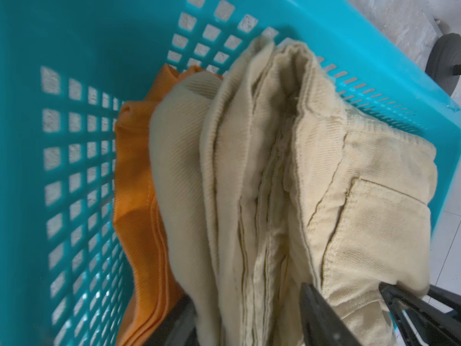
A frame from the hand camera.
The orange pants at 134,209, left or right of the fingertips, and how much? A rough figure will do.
Something like 80 millimetres left.
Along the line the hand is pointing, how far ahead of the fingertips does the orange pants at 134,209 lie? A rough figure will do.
About 41 millimetres along the axis.
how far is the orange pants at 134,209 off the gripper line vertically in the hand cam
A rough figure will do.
Nudge it 12 millimetres up.
